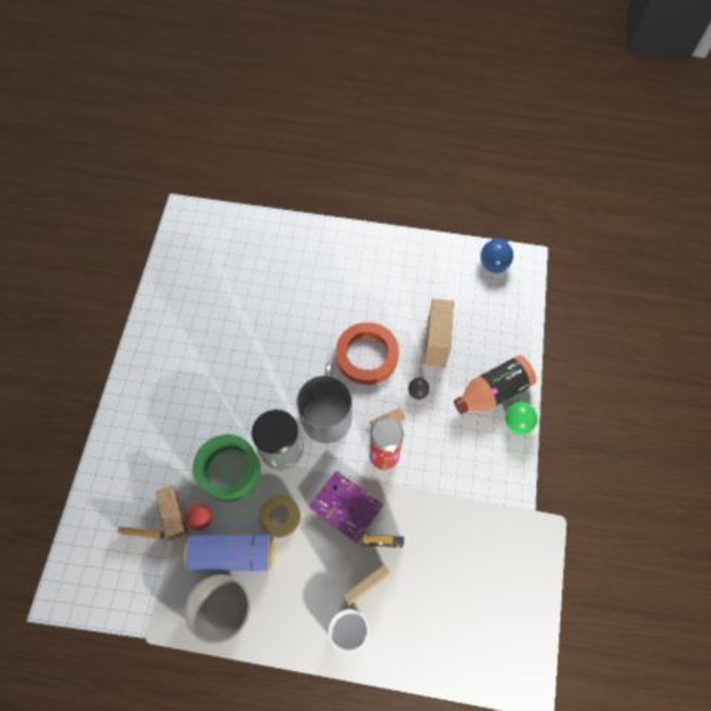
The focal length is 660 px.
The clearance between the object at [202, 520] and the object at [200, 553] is 0.8 centimetres.
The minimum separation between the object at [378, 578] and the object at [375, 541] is 3.3 centimetres.
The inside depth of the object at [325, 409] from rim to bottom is 9.0 centimetres.
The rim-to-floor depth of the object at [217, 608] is 3.9 centimetres.
